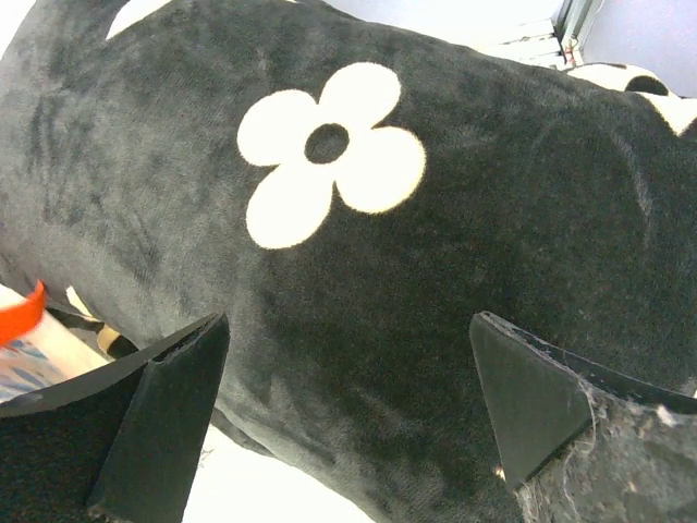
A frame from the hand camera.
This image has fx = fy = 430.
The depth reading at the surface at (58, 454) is 0.072 meters.
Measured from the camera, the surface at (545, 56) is 0.533 meters away.
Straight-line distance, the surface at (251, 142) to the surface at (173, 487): 0.179 meters.
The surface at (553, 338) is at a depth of 0.203 meters.
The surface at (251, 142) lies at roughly 0.236 meters from the camera.
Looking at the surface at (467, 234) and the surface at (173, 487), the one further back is the surface at (467, 234).
